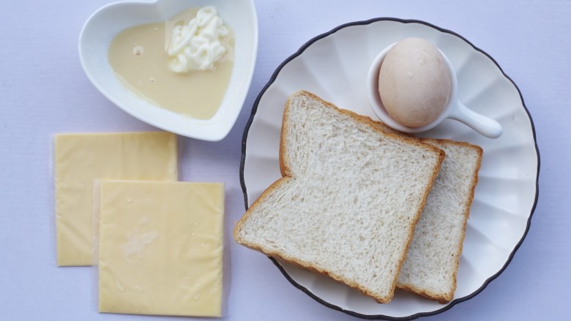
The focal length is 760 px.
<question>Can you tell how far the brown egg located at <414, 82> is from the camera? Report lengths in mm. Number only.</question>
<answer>457</answer>
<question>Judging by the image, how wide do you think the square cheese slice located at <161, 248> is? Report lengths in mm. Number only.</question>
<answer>84</answer>
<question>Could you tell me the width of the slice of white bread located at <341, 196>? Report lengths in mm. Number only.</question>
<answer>115</answer>
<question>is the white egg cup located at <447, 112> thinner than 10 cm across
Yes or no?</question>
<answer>yes</answer>
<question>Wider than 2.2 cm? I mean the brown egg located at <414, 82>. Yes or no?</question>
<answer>yes</answer>
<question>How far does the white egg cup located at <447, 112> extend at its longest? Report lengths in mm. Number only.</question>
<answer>90</answer>
